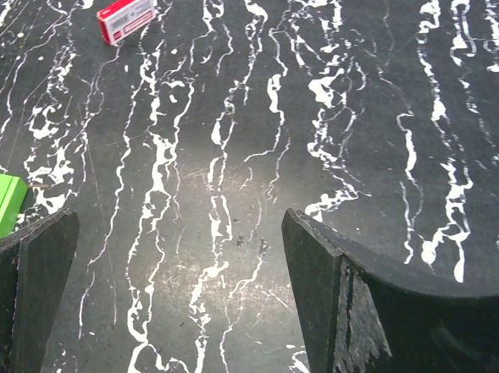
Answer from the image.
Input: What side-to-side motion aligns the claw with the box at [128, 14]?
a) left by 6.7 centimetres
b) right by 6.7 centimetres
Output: a
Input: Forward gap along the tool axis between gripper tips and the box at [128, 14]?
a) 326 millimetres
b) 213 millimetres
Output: a
